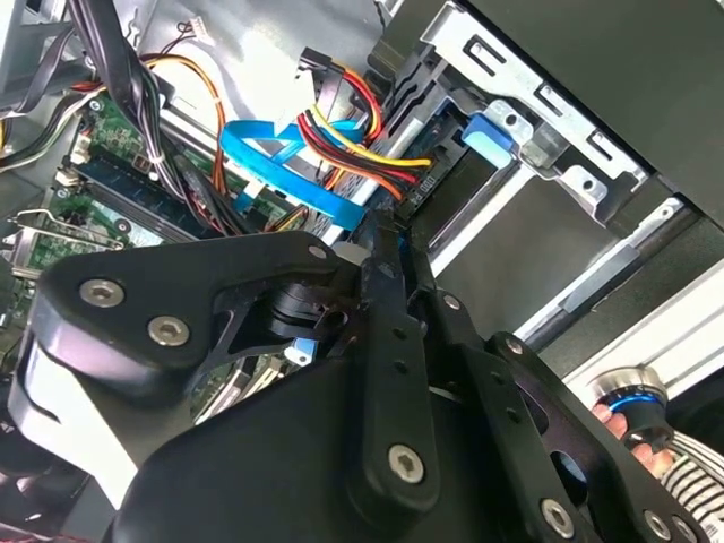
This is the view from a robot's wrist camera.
Operator: Please tell me the depth of the point at 19,88 as seen from the camera. Give it in m. A rough figure will do.
Robot: 0.20 m.
Operator: Please tell me the depth of the point at 341,422 as seen from the camera. Give it in m. A rough figure will do.
Robot: 0.07 m.
Operator: Please tell me the depth of the point at 145,60 as seen from the camera. Give it in m. A rough figure will do.
Robot: 0.26 m.
Operator: Please tell me the depth of the point at 110,266 as seen from the camera. Give it in m. A rough figure will do.
Robot: 0.07 m.
Operator: Please tell me the depth of the point at 252,129 as seen from the camera. Give it in m. A rough figure will do.
Robot: 0.18 m.
Operator: Please tell me the depth of the point at 513,379 as seen from the camera. Give it in m. A rough figure will do.
Robot: 0.10 m.
